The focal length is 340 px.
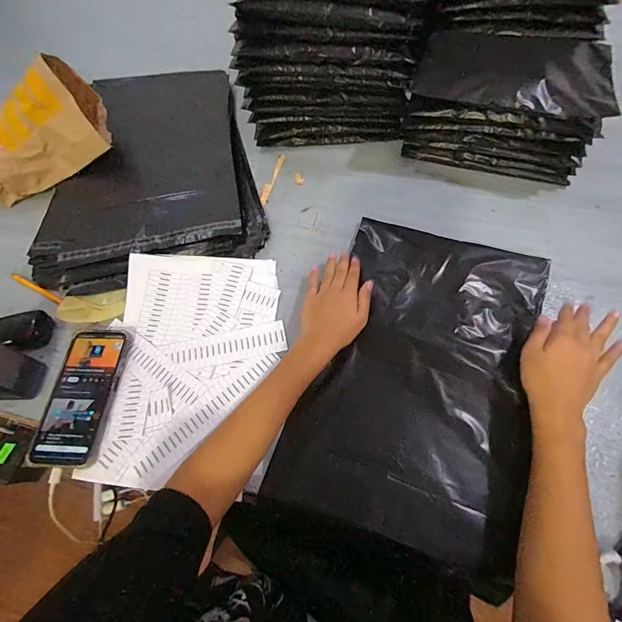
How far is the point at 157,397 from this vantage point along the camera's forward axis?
437 millimetres

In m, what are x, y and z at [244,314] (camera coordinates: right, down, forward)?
(-0.095, 0.004, 0.486)

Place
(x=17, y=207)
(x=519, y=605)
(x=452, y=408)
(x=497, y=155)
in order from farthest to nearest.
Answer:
(x=17, y=207)
(x=497, y=155)
(x=452, y=408)
(x=519, y=605)

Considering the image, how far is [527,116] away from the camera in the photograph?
1.604 feet

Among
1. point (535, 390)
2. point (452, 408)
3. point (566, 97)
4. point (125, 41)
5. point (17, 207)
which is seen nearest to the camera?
point (535, 390)

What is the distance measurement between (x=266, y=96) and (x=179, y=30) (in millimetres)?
1428

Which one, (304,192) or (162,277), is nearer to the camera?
(162,277)

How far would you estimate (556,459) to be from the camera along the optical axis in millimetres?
325

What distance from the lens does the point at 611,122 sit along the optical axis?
0.664 m

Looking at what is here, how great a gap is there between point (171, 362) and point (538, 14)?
818mm

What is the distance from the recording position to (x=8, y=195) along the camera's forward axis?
604 mm

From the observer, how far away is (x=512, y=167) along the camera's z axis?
0.570 meters

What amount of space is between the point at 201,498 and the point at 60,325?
1.151 feet

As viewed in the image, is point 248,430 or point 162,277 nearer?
point 248,430

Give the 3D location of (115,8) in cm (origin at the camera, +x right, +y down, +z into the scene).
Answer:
(-80.0, -124.0, 139.7)

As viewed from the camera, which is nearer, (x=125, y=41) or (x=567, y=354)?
(x=567, y=354)

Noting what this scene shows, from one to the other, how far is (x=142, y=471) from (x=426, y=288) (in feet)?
1.382

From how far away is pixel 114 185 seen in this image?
1.839 feet

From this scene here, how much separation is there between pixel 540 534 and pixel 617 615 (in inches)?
4.49

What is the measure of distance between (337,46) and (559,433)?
575 millimetres

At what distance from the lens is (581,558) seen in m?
0.284

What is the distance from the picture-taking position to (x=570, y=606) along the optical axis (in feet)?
0.882

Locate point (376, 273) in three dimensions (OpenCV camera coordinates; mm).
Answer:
(92, -53, 482)
